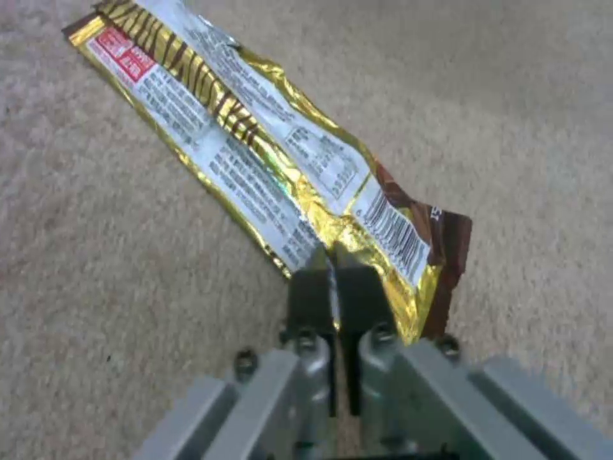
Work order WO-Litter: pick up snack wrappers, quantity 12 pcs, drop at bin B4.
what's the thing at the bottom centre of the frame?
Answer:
the robot's gripper
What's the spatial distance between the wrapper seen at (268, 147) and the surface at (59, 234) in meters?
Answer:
0.091
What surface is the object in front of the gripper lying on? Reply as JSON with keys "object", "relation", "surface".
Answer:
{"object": "wrapper", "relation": "on", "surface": "speckled beige-grey surface"}
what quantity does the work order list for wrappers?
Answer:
The work order lists 12 pcs.
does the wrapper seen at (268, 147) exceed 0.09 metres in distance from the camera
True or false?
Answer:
true
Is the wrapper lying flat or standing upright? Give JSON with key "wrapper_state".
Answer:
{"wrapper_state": "lying flat"}
